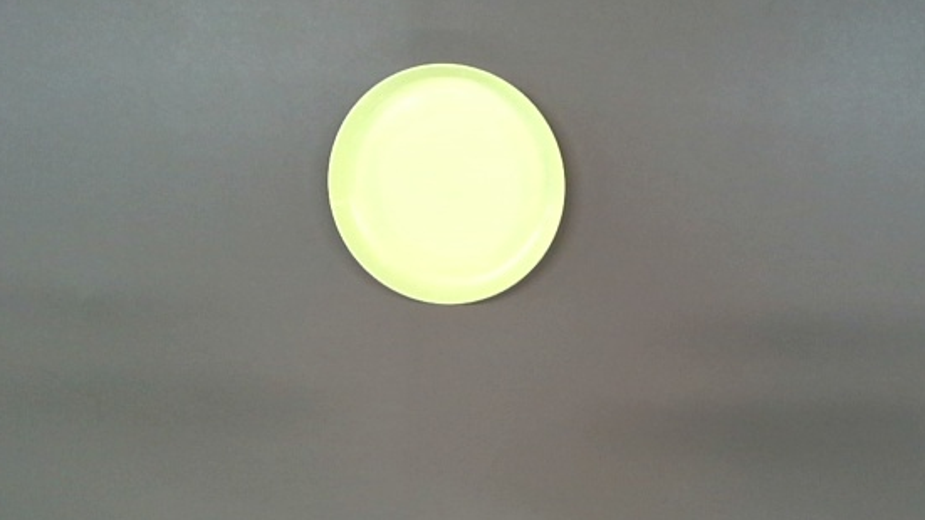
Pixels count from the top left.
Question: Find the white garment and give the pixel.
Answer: White garment not found

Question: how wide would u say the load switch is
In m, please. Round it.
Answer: Not in the image

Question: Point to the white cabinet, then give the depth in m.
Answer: Not in this picture

